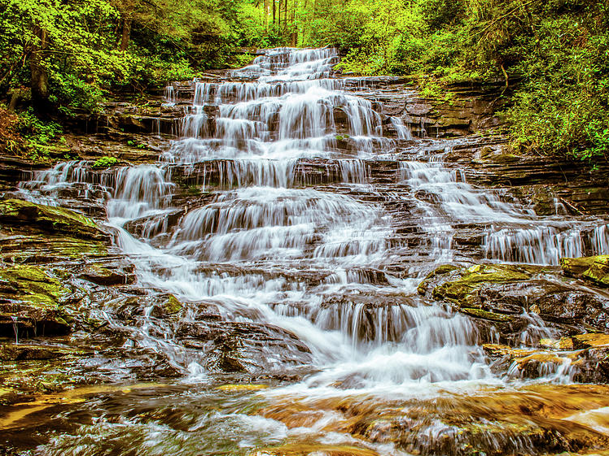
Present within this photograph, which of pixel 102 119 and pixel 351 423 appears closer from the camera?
pixel 351 423

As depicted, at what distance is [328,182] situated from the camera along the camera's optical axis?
11897mm

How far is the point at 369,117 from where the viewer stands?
15272 millimetres

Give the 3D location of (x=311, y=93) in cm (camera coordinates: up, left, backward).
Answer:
(614, -35, -1723)

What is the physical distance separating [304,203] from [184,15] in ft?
43.7

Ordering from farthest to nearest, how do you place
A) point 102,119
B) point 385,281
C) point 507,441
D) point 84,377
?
point 102,119 → point 385,281 → point 84,377 → point 507,441

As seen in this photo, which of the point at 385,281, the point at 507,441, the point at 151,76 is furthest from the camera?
the point at 151,76

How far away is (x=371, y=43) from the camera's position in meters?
21.8

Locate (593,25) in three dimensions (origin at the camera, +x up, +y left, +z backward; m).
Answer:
(6.66, -9.51, -11.80)

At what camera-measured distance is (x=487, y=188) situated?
431 inches

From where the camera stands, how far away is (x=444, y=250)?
8.08 meters

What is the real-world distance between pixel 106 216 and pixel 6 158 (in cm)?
343

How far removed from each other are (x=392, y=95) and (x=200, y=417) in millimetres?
16206

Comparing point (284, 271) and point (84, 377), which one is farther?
point (284, 271)

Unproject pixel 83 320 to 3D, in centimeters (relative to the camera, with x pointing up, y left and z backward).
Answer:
(-122, 290, -517)

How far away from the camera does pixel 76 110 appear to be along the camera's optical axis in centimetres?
1367

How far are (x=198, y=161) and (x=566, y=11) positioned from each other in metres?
15.0

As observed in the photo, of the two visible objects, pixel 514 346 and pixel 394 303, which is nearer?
pixel 514 346

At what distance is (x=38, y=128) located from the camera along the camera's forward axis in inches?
493

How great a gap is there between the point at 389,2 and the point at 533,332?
2167 cm

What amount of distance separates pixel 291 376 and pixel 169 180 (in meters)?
8.64

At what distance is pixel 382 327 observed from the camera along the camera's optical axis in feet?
18.0

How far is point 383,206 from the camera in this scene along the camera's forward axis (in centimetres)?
1041
